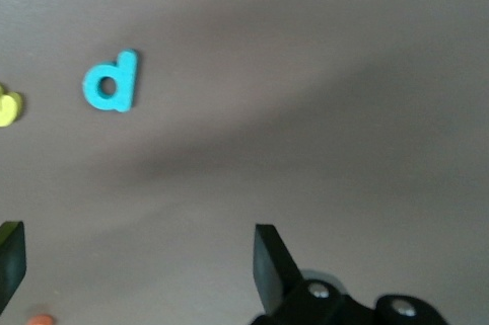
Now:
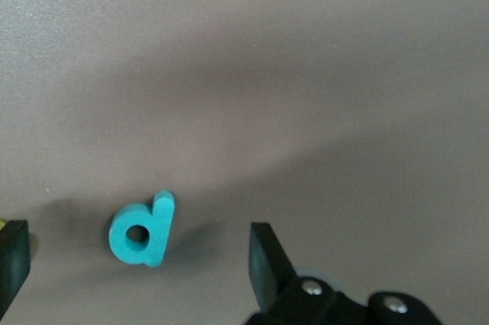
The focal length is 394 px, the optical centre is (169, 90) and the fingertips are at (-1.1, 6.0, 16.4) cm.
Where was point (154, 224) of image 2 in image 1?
[120, 74]
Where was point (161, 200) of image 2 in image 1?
[124, 54]
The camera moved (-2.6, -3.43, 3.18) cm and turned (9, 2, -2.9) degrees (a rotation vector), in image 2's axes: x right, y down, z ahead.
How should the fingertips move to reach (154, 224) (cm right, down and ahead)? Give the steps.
Same point in image 1: (120, 74)
Lens distortion: small
With the camera's turn undone = (120, 74) rotated by (-9, -2, 2.9) degrees = (105, 133)
Shift in y = 133 - 224 = -91 px
Pixels from centre = 133 - 90 = 43 px
Depth = (focal length * move down - pixels from centre * move ahead) / shift = (394 * (-3.43) - 43 * 3.18) / (-91) = (-1351.42 - 136.74) / (-91) = -1488.16 / (-91) = 16.4 cm
Right of the camera = (x - centre x) * depth / focal length = (154 - 169) * 16.4 / 394 = -0.6 cm
Down from the camera = (y - centre y) * depth / focal length = (224 - 90) * 16.4 / 394 = 5.6 cm
From the fingertips = (right, down, depth) - fingertips = (-0.6, 5.6, 16.4) - (-1.1, 6.0, 16.4) = (0.5, -0.4, 0.0) cm
Is that point where the fingertips would close? yes
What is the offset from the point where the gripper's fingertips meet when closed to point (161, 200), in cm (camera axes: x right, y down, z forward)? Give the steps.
Same point in image 1: (124, 54)
Lens distortion: small
With the camera's turn undone = (124, 54) rotated by (-9, -2, 2.9) degrees = (110, 113)
Shift in y = 113 - 200 = -87 px
Pixels from centre = 113 - 90 = 23 px
Depth = (focal length * move down - pixels from centre * move ahead) / shift = (394 * (-3.43) - 23 * 3.18) / (-87) = (-1351.42 - 73.14) / (-87) = -1424.56 / (-87) = 16.4 cm
Right of the camera = (x - centre x) * depth / focal length = (161 - 169) * 16.4 / 394 = -0.3 cm
Down from the camera = (y - centre y) * depth / focal length = (200 - 90) * 16.4 / 394 = 4.6 cm
From the fingertips = (right, down, depth) - fingertips = (-0.3, 4.6, 16.4) - (-1.1, 6.0, 16.4) = (0.8, -1.4, 0.0) cm
Is that point where the fingertips would close? maybe
